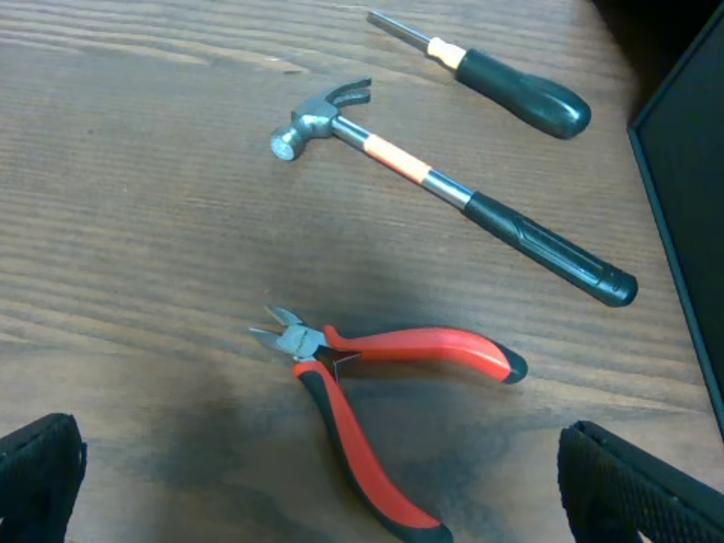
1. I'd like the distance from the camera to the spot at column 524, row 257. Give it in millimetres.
Approximately 234 mm
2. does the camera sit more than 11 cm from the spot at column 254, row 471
Yes
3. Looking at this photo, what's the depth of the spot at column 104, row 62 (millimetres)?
Approximately 277 mm
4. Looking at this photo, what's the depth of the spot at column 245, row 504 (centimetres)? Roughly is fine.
Approximately 17 cm
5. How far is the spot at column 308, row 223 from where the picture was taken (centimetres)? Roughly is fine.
Approximately 23 cm
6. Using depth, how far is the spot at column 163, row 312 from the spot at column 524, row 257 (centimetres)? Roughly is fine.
Approximately 16 cm
